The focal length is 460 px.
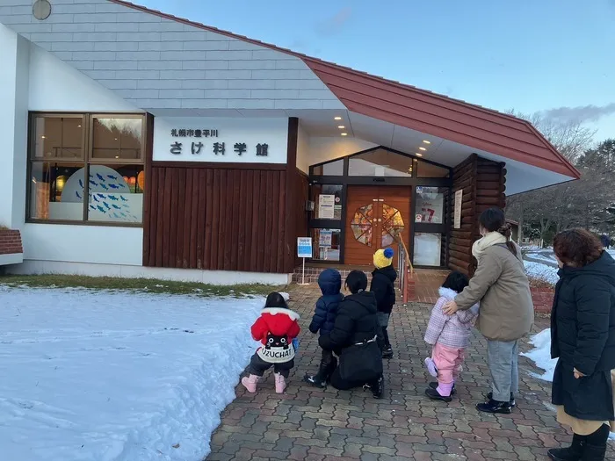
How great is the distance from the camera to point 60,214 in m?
10.8

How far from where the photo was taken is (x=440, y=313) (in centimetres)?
417

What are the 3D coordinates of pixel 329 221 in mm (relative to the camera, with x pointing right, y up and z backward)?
(598, 235, -12250)

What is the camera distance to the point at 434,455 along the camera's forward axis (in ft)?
10.8

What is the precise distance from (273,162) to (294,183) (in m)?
0.65

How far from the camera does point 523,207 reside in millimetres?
26156

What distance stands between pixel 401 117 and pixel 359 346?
17.9ft

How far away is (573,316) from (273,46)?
25.1 ft

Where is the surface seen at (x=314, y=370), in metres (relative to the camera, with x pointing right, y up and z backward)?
(0.07, -1.53, -4.99)

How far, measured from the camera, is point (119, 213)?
10.6m

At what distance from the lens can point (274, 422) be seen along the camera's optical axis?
3764 millimetres

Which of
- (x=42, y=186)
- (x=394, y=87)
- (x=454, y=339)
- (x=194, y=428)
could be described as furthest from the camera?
(x=42, y=186)

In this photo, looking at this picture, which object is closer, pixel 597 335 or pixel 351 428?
pixel 597 335

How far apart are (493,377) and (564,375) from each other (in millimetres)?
882

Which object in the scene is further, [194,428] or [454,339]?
[454,339]

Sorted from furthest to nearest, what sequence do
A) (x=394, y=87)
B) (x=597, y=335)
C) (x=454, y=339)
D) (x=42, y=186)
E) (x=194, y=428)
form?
(x=42, y=186) → (x=394, y=87) → (x=454, y=339) → (x=194, y=428) → (x=597, y=335)

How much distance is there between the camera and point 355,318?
4.12m

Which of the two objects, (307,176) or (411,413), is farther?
(307,176)

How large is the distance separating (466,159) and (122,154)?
765 cm

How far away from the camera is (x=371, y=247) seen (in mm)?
12328

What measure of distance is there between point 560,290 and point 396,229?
904 centimetres

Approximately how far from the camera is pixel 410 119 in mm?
8461

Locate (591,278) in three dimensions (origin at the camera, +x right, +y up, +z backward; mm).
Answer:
(1862, -316, -3004)
